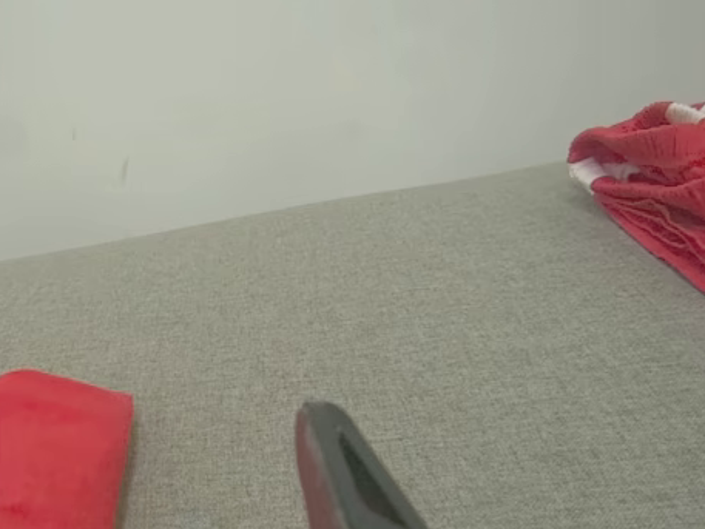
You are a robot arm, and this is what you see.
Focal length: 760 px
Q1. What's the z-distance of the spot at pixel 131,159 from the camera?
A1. 62.2 cm

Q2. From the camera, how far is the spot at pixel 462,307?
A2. 32.3 cm

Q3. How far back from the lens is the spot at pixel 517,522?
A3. 21.7 cm

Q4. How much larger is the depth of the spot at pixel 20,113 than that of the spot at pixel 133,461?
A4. 35.2 cm

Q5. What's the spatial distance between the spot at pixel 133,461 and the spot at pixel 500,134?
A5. 47.6 cm

